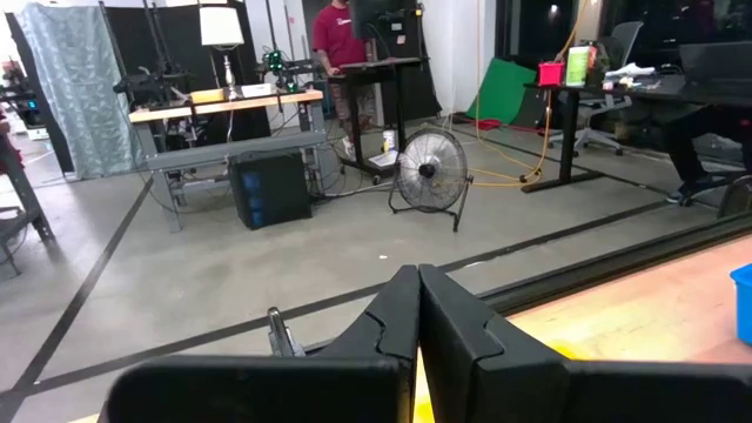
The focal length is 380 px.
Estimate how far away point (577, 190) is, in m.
2.70
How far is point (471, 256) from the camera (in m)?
2.00
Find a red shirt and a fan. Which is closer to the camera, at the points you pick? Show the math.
Red shirt: pixel (335, 40), depth ≈ 298.8 cm
Fan: pixel (431, 178), depth ≈ 232.3 cm
Depths: 232.3 < 298.8
Closer: fan
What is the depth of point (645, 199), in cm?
248.1
